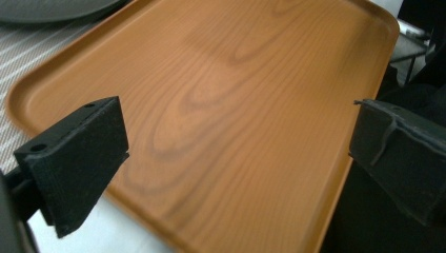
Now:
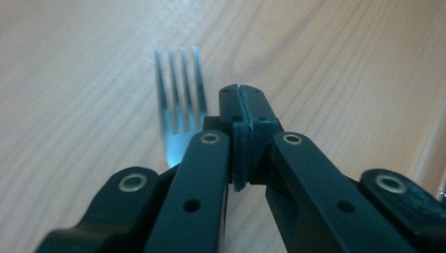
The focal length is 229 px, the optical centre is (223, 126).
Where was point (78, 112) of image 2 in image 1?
[161, 71]
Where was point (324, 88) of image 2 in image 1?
[287, 69]
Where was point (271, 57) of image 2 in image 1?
[256, 55]
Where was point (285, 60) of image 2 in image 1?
[264, 56]
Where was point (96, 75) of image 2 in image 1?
[170, 57]
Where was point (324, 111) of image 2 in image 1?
[288, 80]
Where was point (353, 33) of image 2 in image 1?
[303, 46]
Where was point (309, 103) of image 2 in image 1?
[279, 76]
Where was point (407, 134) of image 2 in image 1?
[343, 96]
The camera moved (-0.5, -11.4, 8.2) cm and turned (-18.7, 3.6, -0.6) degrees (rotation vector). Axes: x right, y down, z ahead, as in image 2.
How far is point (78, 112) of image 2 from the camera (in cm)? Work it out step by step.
Same point in image 1: (161, 71)
Lens distortion: small
With the camera's turn undone = (161, 71) rotated by (18.7, -3.6, 0.6) degrees = (135, -21)
Disparity in y = -21 - 112 = -133 px
Pixels from centre = -21 - 126 = -147 px
Depth = (focal length * move down - pixels from centre * move ahead) / disparity = (229 * (-11.4) - (-147) * 8.2) / (-133) = (-2610.6 - (-1205.4)) / (-133) = -1405.2 / (-133) = 10.6 cm
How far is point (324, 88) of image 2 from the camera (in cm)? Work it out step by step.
Same point in image 1: (287, 69)
Lens distortion: small
With the camera's turn undone = (287, 69) rotated by (18.7, -3.6, 0.6) degrees = (281, -18)
Disparity in y = -18 - 88 = -106 px
Pixels from centre = -18 - 126 = -144 px
Depth = (focal length * move down - pixels from centre * move ahead) / disparity = (229 * (-11.4) - (-144) * 8.2) / (-106) = (-2610.6 - (-1180.8)) / (-106) = -1429.8 / (-106) = 13.5 cm
